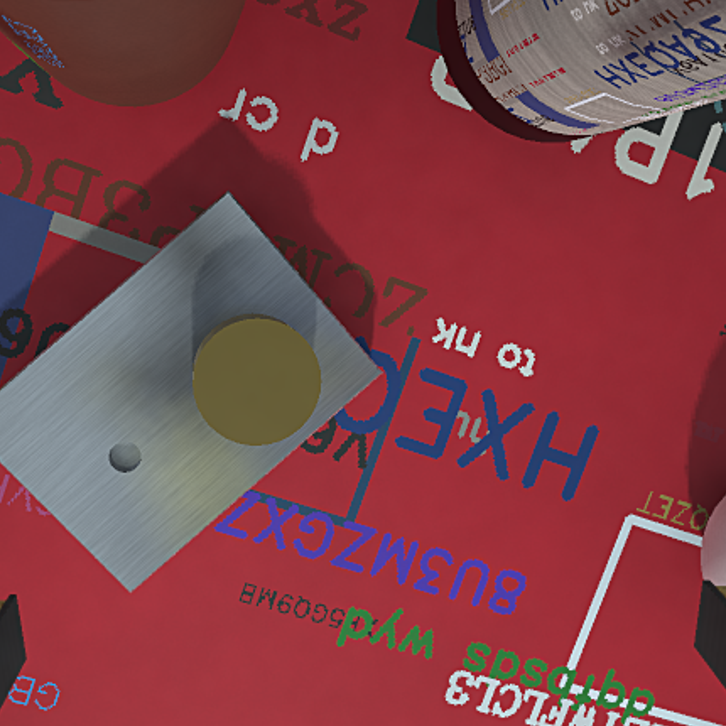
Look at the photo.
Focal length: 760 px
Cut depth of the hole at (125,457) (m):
0.005
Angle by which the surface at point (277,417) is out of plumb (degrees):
90
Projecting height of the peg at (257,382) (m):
0.014
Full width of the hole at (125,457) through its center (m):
0.008
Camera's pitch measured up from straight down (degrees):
15
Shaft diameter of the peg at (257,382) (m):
0.030
